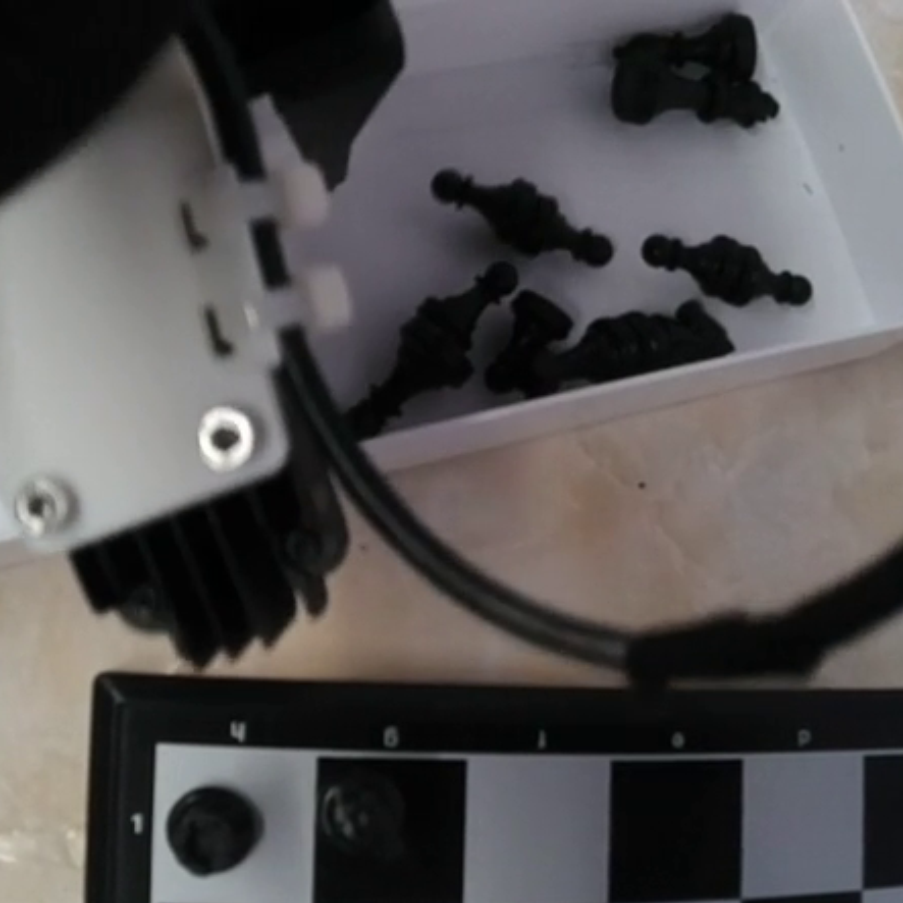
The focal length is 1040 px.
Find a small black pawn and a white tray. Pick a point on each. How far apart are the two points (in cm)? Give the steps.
Small black pawn: pixel (526, 219), depth ≈ 24.3 cm
White tray: pixel (500, 100), depth ≈ 26.1 cm
Offset in the image plane ≈ 3.7 cm
Depth offset = 26.1 − 24.3 = 1.8 cm
Straight-line distance = √(offset in the image plane² + depth offset²) = √(3.7² + 1.8²) = 4.1 cm
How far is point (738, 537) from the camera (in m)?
0.251
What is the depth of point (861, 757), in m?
0.228
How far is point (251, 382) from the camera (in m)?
0.121
